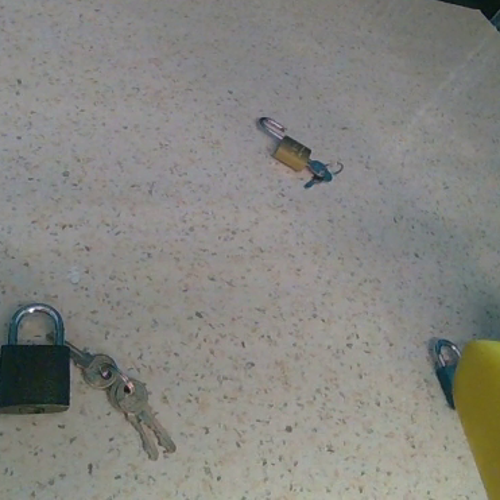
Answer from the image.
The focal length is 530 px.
Query: What's the fingertip-to-target distance if the target is the black padlock at [34, 376] in mm?
Result: about 166 mm
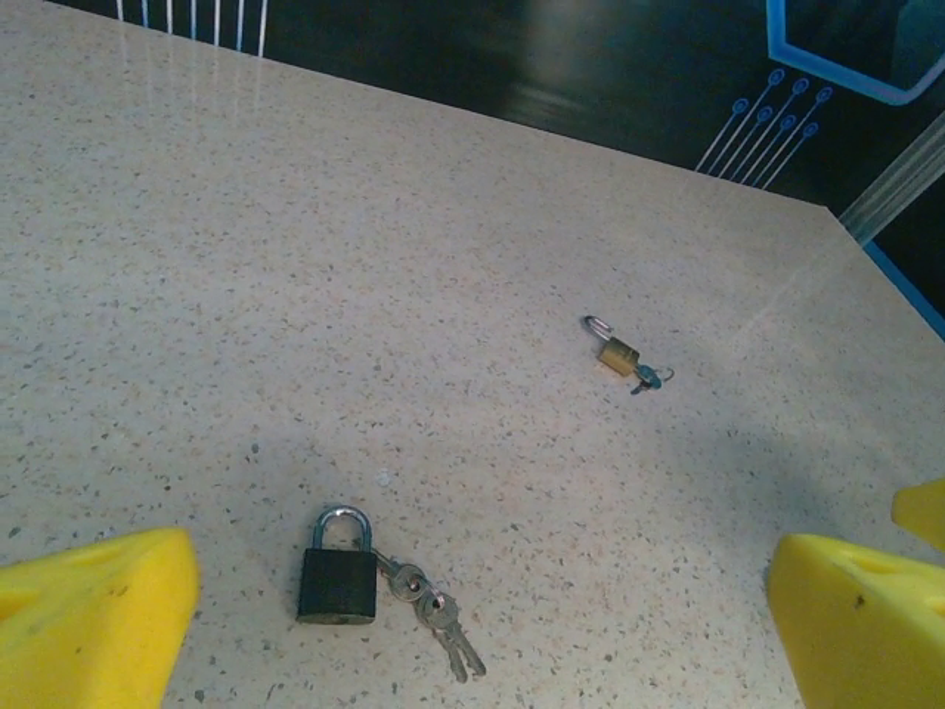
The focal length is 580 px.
Query: What's the fingertip-to-target distance if the target is the black padlock at [338, 570] in mm?
Result: about 171 mm
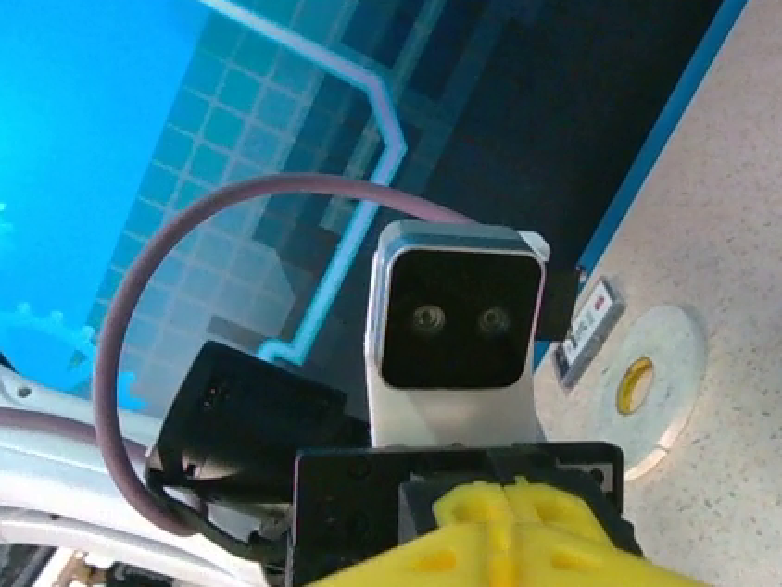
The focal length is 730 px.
Query: What's the fingertip-to-target distance if the target is the white tape roll at [647, 380] in mm?
Result: about 408 mm
